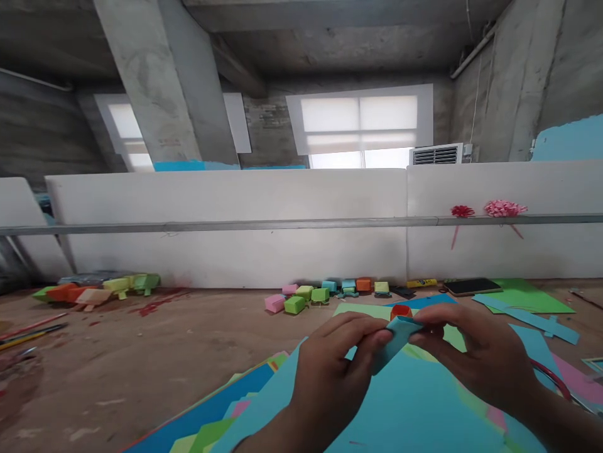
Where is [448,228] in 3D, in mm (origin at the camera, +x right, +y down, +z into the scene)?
(463, 7, 531)

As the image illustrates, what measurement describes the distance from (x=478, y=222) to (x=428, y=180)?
227mm

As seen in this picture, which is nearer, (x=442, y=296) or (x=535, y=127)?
(x=442, y=296)

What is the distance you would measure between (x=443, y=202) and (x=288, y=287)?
23.25 inches

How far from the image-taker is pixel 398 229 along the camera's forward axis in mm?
550

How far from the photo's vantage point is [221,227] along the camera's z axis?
74.0cm

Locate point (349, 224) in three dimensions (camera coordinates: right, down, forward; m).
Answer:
(0.146, -0.009, 0.587)

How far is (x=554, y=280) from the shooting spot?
0.443m

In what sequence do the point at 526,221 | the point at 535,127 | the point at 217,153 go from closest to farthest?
1. the point at 526,221
2. the point at 535,127
3. the point at 217,153

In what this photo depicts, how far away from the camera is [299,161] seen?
3712 mm

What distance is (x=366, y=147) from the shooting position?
11.101 feet

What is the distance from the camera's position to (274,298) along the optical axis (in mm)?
598

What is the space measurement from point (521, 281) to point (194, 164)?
8.366ft

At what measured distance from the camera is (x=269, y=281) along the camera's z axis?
0.733m

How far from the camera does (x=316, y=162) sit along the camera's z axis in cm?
342.0

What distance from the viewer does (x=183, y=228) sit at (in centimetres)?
78.0

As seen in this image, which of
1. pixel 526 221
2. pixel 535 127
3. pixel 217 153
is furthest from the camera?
pixel 217 153

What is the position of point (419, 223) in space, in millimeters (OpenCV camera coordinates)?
(338, -12, 510)

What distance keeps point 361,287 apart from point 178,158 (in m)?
2.433

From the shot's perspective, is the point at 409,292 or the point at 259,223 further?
the point at 259,223

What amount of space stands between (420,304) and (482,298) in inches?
7.23

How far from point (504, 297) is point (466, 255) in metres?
0.181
